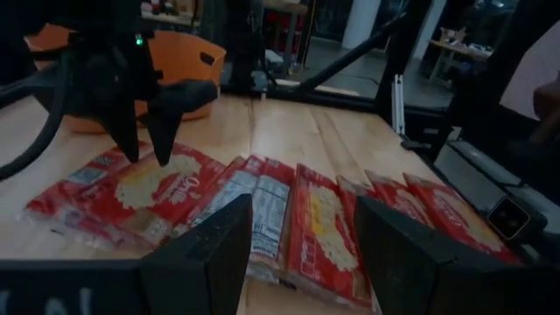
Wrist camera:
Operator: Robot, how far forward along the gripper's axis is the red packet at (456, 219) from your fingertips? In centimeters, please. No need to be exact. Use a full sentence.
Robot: The gripper's remaining advance to be level with the red packet at (456, 219) is 22 cm.
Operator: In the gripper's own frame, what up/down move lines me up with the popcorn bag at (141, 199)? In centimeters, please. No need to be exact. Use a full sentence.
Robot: The TCP, moving up or down in the gripper's frame to center on the popcorn bag at (141, 199), needs to go 9 cm down.
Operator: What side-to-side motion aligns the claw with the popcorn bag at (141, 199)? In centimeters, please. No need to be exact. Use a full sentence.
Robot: The left/right displacement of the popcorn bag at (141, 199) relative to the tool tip is 16 cm to the left.
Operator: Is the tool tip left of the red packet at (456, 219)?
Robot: Yes.
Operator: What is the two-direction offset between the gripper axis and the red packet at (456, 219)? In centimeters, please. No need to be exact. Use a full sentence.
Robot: The alignment correction needed for the red packet at (456, 219) in the gripper frame is 21 cm to the right and 14 cm down.
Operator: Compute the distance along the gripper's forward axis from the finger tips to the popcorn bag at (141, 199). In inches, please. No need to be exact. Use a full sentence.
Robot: Only counting the approach direction, the popcorn bag at (141, 199) is forward of the fingertip plane by 7 in.
